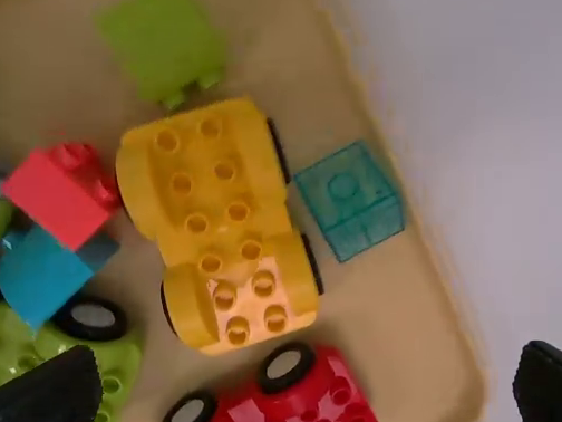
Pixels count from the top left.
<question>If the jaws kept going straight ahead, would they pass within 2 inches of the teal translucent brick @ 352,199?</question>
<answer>yep</answer>
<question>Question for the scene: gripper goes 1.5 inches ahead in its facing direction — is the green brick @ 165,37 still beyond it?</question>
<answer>yep</answer>
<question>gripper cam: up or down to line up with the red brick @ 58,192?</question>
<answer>up</answer>
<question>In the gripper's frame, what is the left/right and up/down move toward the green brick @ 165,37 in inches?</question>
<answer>left by 2.0 inches; up by 2.4 inches</answer>
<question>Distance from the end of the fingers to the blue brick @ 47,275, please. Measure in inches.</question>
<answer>4.3 inches</answer>
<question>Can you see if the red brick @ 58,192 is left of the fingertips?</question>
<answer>yep</answer>
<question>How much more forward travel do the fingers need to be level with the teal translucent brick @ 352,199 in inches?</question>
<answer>3.8 inches</answer>
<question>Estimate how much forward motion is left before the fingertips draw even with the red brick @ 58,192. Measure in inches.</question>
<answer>2.6 inches</answer>
